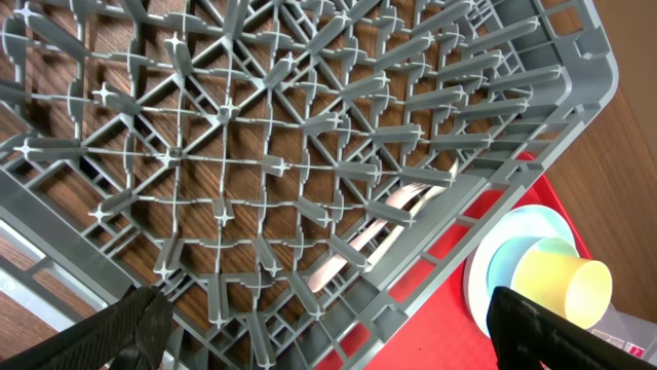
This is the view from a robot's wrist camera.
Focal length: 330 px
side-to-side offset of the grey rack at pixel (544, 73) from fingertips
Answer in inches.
Best guess: 9.0 in right.

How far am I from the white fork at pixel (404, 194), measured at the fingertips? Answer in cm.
roughly 25.9 cm

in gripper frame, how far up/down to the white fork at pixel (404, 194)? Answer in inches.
Move 3.4 in down.

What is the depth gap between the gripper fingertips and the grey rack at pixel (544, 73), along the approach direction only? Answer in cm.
29.8 cm ahead.

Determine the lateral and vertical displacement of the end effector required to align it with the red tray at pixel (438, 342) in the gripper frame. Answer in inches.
It's 5.4 in right and 11.3 in down in the gripper's frame.

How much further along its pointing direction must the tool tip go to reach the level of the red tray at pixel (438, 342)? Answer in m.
The red tray at pixel (438, 342): 0.216 m.

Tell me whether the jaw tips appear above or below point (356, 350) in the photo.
In the photo, the jaw tips are above point (356, 350).

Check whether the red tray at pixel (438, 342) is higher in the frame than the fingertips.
No.

